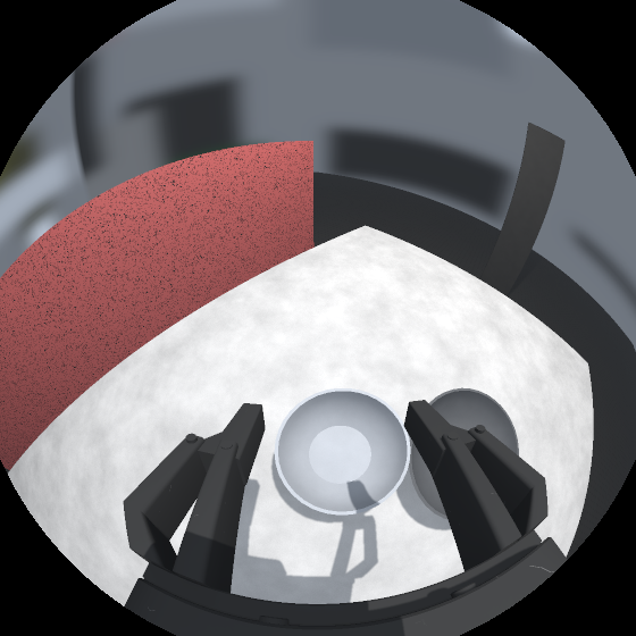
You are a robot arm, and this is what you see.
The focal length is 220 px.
Operator: What's the depth of the bowl at (342, 451) in this frame? Tell me briefly.
Robot: Close to 17.8 cm.
Operator: What's the depth of the surface at (211, 156) in this frame? Tell me briefly.
Robot: Close to 34.4 cm.
Operator: What's the depth of the surface at (292, 325) in this frame? Tell me briefly.
Robot: Close to 29.5 cm.
Operator: What's the depth of the surface at (379, 383) in this frame? Tell me briefly.
Robot: Close to 23.4 cm.
Operator: What's the depth of the surface at (235, 358) in this frame? Tell me briefly.
Robot: Close to 25.5 cm.
Operator: What's the depth of the surface at (126, 241) in this frame? Tell me briefly.
Robot: Close to 30.6 cm.
